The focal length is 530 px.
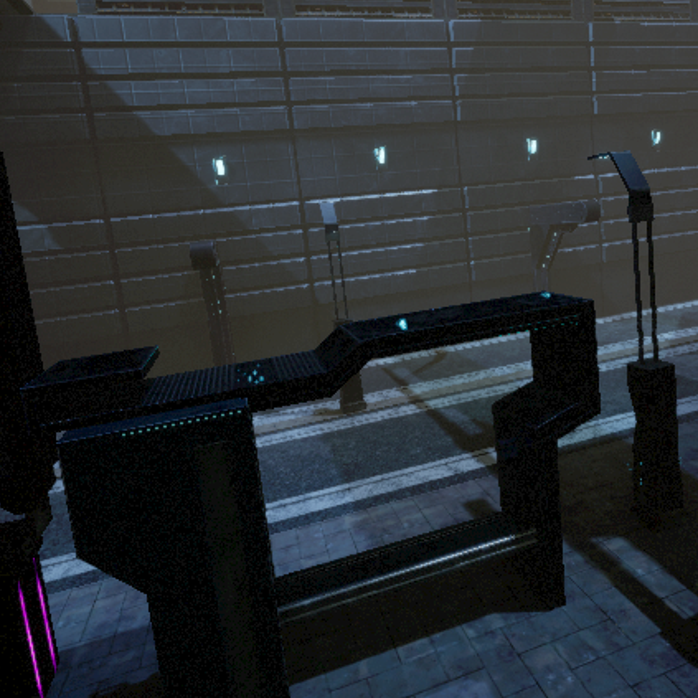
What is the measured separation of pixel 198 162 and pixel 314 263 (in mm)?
4922

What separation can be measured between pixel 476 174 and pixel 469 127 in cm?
173

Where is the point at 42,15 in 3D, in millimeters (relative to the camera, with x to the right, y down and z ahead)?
(-8872, -9751, 15215)

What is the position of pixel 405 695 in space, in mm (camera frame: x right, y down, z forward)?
(642, 3611, 6120)

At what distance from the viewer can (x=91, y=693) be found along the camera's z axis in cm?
699

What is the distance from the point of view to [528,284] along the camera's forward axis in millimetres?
20316

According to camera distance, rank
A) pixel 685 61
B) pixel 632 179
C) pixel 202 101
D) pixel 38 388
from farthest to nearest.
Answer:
1. pixel 685 61
2. pixel 202 101
3. pixel 632 179
4. pixel 38 388

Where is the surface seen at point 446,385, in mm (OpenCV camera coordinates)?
(2944, 993, 15736)

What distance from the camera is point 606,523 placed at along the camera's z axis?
8.24 meters

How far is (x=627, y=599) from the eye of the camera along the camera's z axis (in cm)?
675

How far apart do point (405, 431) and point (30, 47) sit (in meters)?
15.4

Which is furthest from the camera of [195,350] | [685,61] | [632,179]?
[685,61]

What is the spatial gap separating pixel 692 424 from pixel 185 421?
10573mm

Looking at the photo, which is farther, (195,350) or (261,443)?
(195,350)

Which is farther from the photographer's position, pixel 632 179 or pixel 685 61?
pixel 685 61

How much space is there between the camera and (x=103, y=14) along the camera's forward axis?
52.3 ft

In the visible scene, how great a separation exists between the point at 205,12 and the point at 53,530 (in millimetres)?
15085

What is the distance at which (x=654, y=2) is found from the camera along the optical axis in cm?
1917

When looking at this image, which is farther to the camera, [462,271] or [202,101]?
[462,271]

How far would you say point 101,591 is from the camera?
8842 millimetres

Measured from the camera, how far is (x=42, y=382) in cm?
521

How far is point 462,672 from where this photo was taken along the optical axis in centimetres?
625

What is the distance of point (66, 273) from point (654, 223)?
2200 cm
